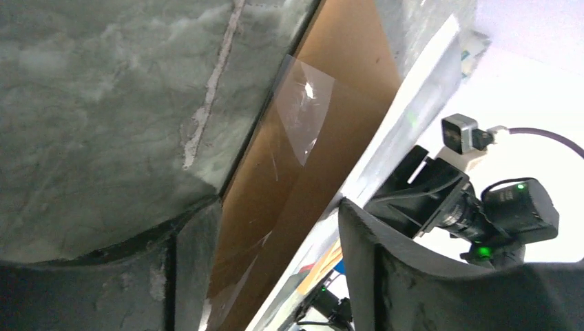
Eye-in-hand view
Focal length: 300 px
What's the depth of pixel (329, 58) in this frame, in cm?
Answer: Looks like 16.3 centimeters.
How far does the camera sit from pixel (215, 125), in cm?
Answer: 12.4 centimeters from the camera.
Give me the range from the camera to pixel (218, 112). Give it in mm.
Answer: Close to 121 millimeters.
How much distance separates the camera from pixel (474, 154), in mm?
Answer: Depth: 360 millimeters.
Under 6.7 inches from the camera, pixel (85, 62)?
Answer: Yes.
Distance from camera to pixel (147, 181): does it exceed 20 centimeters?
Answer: No.
